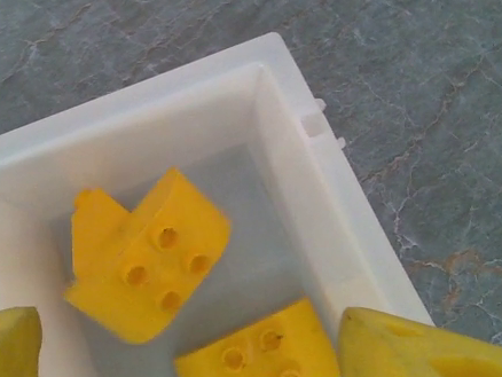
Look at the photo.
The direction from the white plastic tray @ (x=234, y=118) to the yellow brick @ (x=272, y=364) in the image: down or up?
Down
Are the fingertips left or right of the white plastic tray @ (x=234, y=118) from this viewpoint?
Left
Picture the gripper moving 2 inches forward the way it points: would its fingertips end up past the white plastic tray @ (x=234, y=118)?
No
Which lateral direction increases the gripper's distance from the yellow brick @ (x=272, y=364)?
Left
